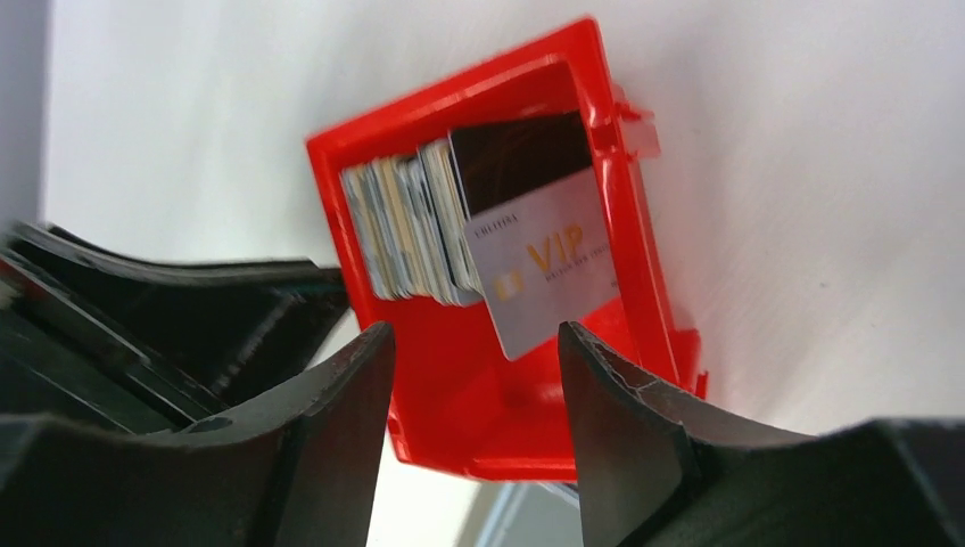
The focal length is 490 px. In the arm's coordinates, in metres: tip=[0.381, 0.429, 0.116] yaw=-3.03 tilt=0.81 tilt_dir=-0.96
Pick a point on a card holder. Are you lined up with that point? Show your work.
Card holder: at (477, 413)
Spot straight below the gripper: (513, 307)
Gap right in the picture ≈ -0.038 m
Gap up in the picture ≈ -0.070 m
Picture right, in the arm's axes = (cos(yaw), sin(yaw)) = (cos(-3.03), sin(-3.03)) = (-0.994, -0.111)
Picture up, in the arm's axes = (-sin(yaw), cos(yaw)) = (0.111, -0.994)
Move = gap right × picture right + gap up × picture up = -0.038 × (-0.994, -0.111) + (-0.070) × (0.111, -0.994) = (0.030, 0.074) m
New position = tip + move = (0.381, 0.429) + (0.030, 0.074) = (0.411, 0.503) m
Length of the move = √(0.030² + 0.074²) = 0.080 m
Lined up (within 0.02 m)? 0.080 ≥ 0.02, so no
